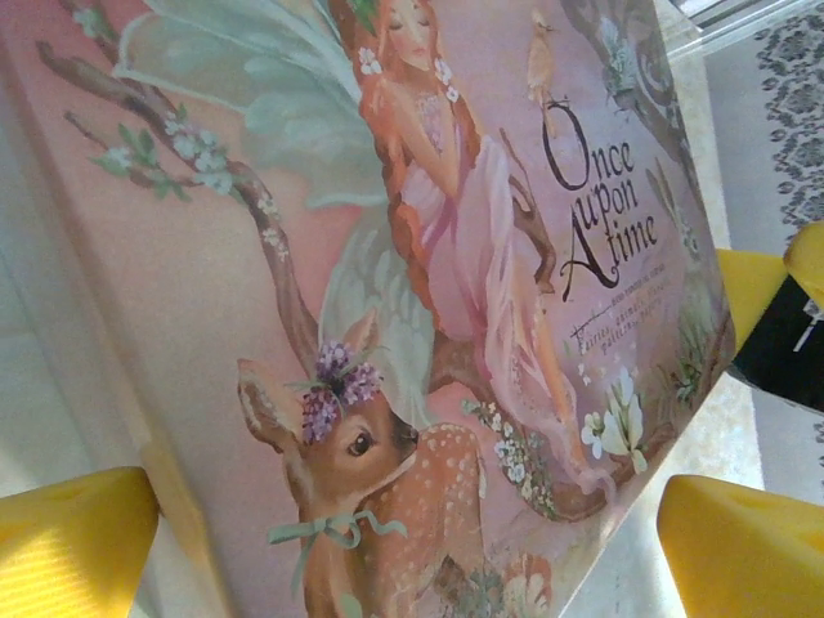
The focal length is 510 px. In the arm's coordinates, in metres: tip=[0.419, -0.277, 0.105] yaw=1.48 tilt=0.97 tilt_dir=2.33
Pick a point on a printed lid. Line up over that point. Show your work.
Printed lid: pixel (232, 296)
Going straight down, the gripper lands at: (407, 498)
Error right in the picture ≈ -0.037 m
Error up in the picture ≈ 0.032 m
Picture right, in the arm's axes = (cos(yaw), sin(yaw)) = (cos(1.48), sin(1.48)) = (0.091, 0.996)
Picture up, in the arm's axes = (-sin(yaw), cos(yaw)) = (-0.996, 0.091)
Move = error right × picture right + error up × picture up = -0.037 × (0.091, 0.996) + 0.032 × (-0.996, 0.091) = (-0.035, -0.034) m
New position = tip + move = (0.419, -0.277) + (-0.035, -0.034) = (0.384, -0.311) m
Distance to move = √((-0.035)² + (-0.034)²) = 0.049 m
Lined up before moving (within 0.02 m)? 0.049 ≥ 0.02, so no
